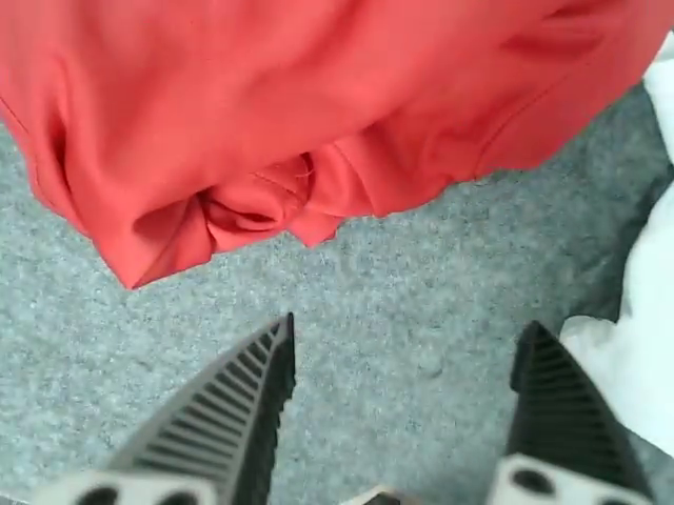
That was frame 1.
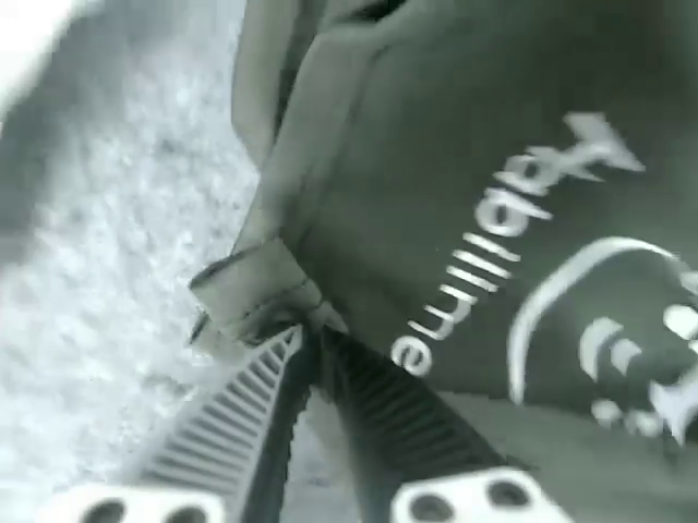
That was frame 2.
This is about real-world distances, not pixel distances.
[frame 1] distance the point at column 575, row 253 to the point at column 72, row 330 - 240 mm
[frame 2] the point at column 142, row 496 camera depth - 73 mm
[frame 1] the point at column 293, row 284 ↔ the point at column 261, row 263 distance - 18 mm
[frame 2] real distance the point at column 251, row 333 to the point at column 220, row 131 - 62 mm
